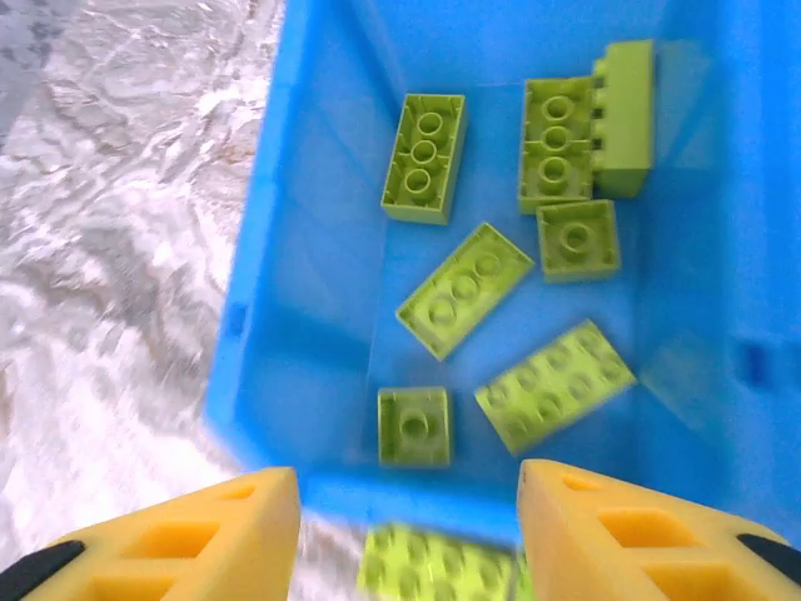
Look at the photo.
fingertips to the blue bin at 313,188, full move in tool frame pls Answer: The fingertips will meet the blue bin at 313,188 after a gripper-frame move of 0.035 m to the left, 0.031 m up and 0.118 m forward.
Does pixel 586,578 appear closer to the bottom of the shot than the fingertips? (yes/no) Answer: Yes.
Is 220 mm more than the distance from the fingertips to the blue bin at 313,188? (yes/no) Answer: yes
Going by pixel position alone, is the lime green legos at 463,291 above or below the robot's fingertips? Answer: In the image, the lime green legos at 463,291 is above the robot's fingertips.
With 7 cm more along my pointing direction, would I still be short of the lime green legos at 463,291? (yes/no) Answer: yes
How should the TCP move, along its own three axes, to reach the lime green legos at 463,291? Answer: It's 0.029 m to the right, 0.025 m down and 0.147 m forward.
